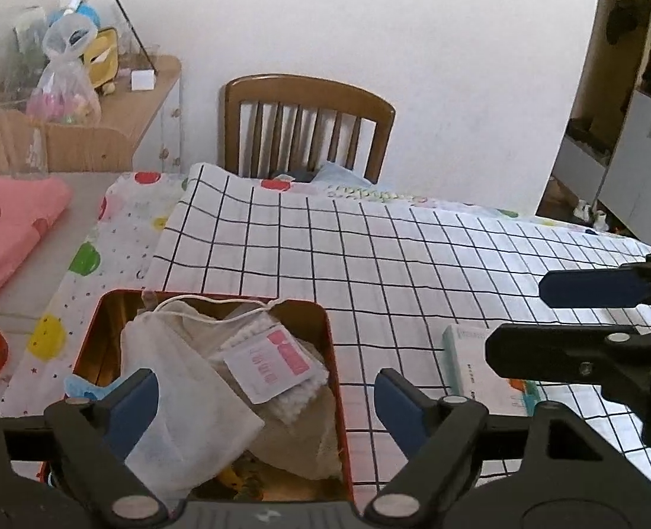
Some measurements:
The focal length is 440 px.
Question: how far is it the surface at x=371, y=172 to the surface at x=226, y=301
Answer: 0.921 meters

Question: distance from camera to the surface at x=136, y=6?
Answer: 0.978 meters

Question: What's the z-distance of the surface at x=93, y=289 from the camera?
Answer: 0.413 meters

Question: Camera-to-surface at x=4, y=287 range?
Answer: 0.386 meters

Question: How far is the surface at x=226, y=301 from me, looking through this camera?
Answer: 0.349 meters

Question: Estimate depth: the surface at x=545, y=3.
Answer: 1.105 meters

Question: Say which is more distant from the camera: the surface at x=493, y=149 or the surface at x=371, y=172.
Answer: the surface at x=493, y=149

